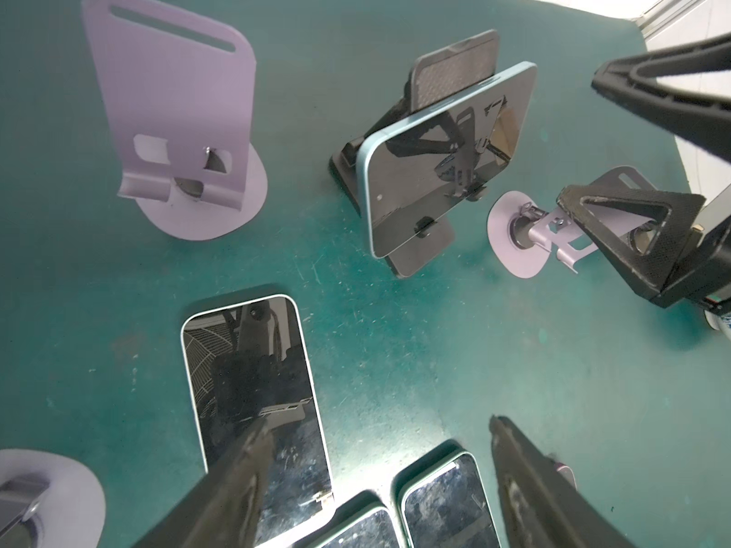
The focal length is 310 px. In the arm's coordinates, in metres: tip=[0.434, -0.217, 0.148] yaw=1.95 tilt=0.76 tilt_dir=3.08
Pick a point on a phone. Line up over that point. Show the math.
Phone: at (243, 343)
Where the gripper would land: (304, 380)
Offset right in the image ≈ -0.041 m
Offset up in the image ≈ 0.024 m
Image right, in the arm's axes = (cos(yaw), sin(yaw)) = (cos(1.95), sin(1.95)) = (-0.370, 0.929)
Image up, in the arm's axes = (-sin(yaw), cos(yaw)) = (-0.929, -0.370)
Move = offset right · image right + offset up · image up = -0.041 · (-0.370, 0.929) + 0.024 · (-0.929, -0.370) = (-0.007, -0.047) m
New position = tip + move = (0.434, -0.217) + (-0.007, -0.047) = (0.427, -0.264) m
Distance to move = √((-0.007)² + (-0.047)²) = 0.048 m
Lined up already (within 0.02 m)? 0.048 ≥ 0.02, so no
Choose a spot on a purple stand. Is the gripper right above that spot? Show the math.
Purple stand: at (176, 63)
Where the gripper would land: (304, 380)
Offset right in the image ≈ -0.074 m
Offset up in the image ≈ 0.132 m
Image right, in the arm's axes = (cos(yaw), sin(yaw)) = (cos(1.95), sin(1.95)) = (-0.370, 0.929)
Image up, in the arm's axes = (-sin(yaw), cos(yaw)) = (-0.929, -0.370)
Move = offset right · image right + offset up · image up = -0.074 · (-0.370, 0.929) + 0.132 · (-0.929, -0.370) = (-0.095, -0.118) m
New position = tip + move = (0.434, -0.217) + (-0.095, -0.118) = (0.339, -0.335) m
Distance to move = √((-0.095)² + (-0.118)²) = 0.151 m
Lined up (within 0.02 m)? 0.151 ≥ 0.02, so no
